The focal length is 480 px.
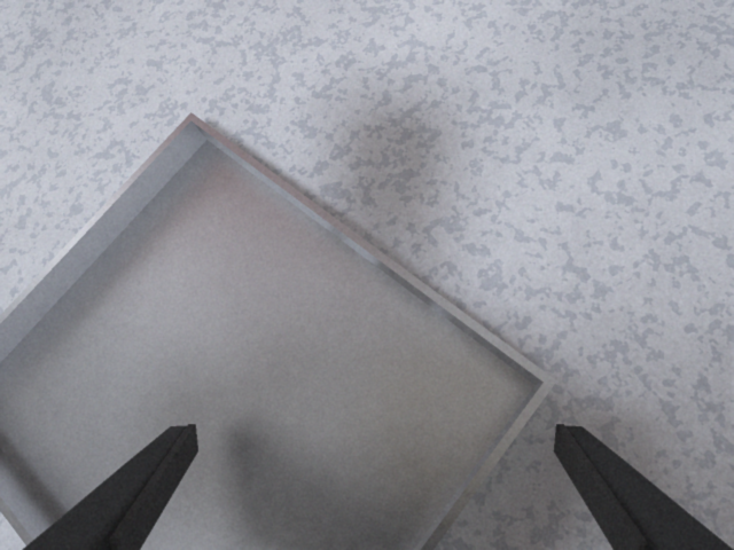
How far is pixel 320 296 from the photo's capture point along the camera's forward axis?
129 millimetres

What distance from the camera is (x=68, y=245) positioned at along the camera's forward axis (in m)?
0.133

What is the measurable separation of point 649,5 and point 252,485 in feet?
0.572

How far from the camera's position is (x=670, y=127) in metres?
0.131

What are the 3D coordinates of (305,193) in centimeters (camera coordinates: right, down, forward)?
(-1.8, -2.4, 14.2)

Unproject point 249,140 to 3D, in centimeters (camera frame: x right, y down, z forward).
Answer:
(-3.7, -4.2, 15.0)

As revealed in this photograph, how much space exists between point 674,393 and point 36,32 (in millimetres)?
235

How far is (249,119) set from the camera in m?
0.152

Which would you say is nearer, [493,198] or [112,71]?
[493,198]

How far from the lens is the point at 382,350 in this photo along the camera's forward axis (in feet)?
0.401

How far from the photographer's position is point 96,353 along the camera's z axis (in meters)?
0.134

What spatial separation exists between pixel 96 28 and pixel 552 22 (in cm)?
15.6

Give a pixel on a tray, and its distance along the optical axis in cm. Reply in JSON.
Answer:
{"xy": [255, 359], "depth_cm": 12.6}

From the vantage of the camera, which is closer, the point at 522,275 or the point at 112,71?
the point at 522,275

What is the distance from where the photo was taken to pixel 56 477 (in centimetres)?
12.5

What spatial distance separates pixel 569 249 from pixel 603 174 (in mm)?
24

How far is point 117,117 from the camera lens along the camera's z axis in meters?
0.160
